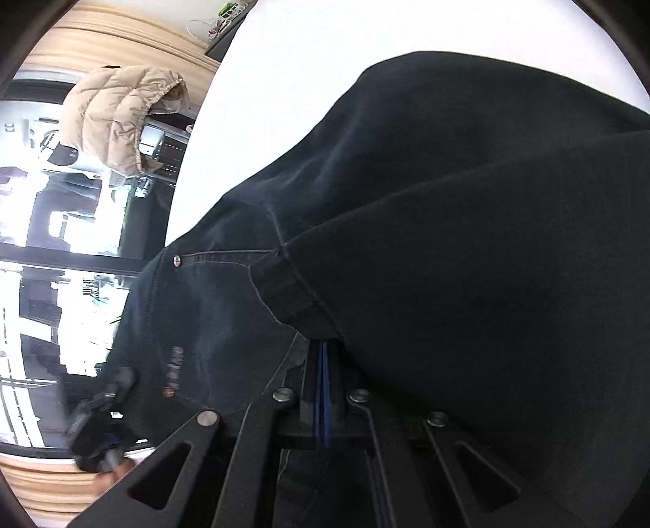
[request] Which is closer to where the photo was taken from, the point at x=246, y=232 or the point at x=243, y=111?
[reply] Going with the point at x=246, y=232.
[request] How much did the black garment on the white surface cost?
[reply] The photo can't tell us what the black garment cost.
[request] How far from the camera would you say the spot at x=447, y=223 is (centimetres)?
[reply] 8.2cm or so.
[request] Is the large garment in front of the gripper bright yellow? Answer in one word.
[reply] No
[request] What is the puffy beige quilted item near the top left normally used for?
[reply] It looks like a padded jacket, which is normally worn to keep warm.
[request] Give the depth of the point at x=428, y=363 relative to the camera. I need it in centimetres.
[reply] It's 8.5cm away.
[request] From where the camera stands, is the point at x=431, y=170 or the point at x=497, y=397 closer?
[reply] The point at x=497, y=397 is closer.
